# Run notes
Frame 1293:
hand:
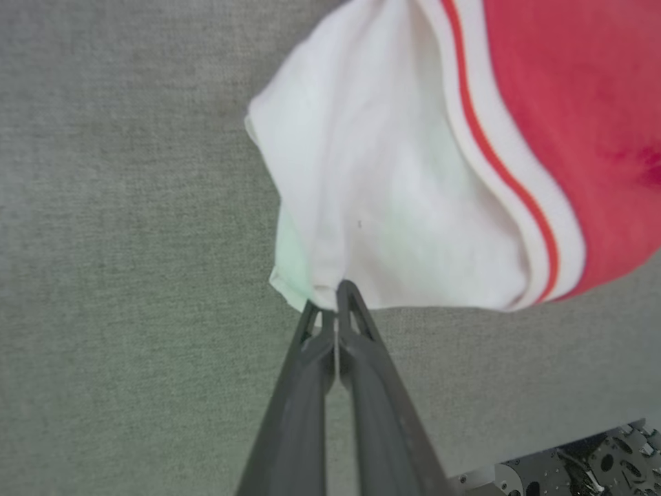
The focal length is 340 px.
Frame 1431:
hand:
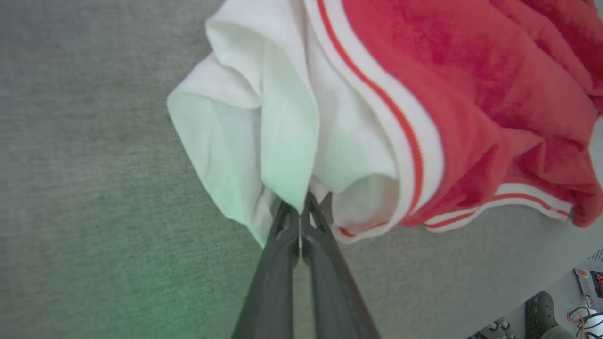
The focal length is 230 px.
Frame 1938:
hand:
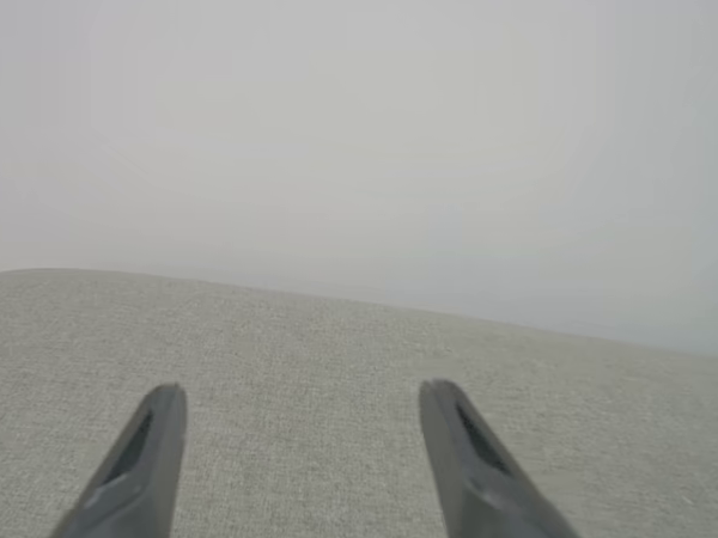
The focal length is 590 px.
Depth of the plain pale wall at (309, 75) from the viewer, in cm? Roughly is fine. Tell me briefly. It's about 50 centimeters away.
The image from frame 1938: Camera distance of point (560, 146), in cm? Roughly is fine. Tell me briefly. Maybe 54 centimeters.
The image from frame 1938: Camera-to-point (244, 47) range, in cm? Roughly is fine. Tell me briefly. The depth is 49 centimeters.
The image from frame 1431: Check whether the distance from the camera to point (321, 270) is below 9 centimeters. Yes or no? yes
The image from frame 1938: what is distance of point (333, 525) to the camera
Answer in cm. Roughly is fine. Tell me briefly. 23 centimeters, roughly.
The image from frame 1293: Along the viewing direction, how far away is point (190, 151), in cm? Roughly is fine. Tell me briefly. Depth: 11 centimeters.
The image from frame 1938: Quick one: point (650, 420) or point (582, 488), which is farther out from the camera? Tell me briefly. Point (650, 420) is further.
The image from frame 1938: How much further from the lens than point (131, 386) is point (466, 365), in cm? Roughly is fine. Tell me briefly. My estimate is 6 centimeters.
